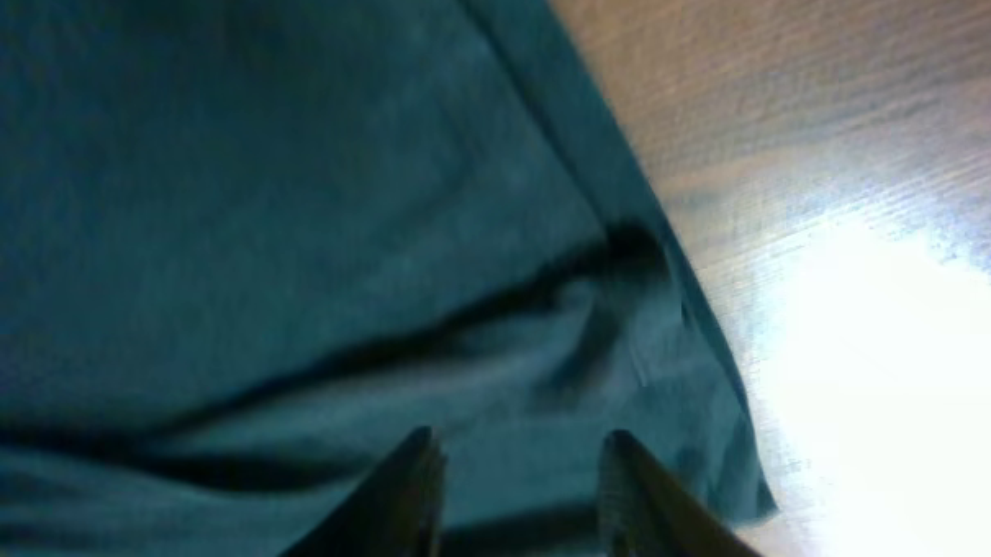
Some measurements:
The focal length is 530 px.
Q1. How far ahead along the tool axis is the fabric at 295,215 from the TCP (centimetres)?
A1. roughly 12.8 centimetres

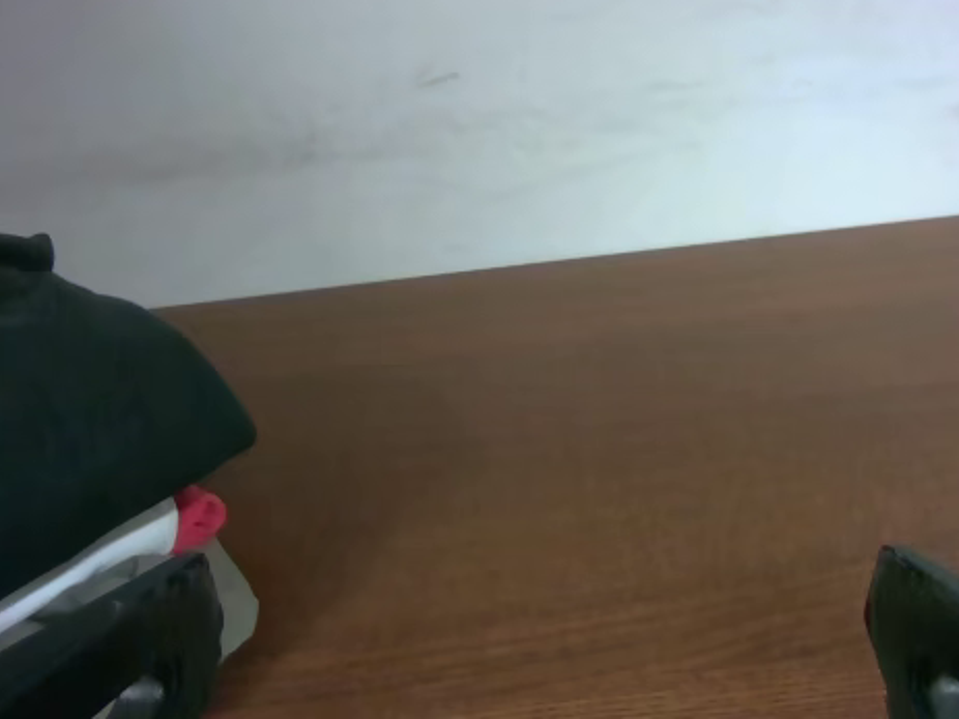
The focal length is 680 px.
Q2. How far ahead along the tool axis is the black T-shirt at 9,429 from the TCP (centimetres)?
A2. roughly 10.6 centimetres

